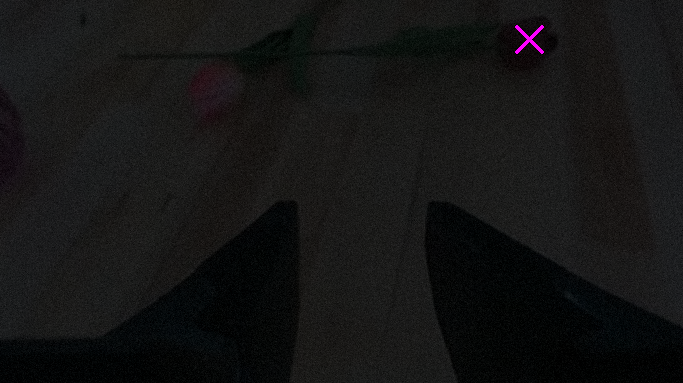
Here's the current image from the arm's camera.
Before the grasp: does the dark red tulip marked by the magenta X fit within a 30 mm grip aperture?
No.
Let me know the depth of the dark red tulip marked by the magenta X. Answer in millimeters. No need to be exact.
In camera coordinates, the dark red tulip marked by the magenta X has a depth of 398 mm.
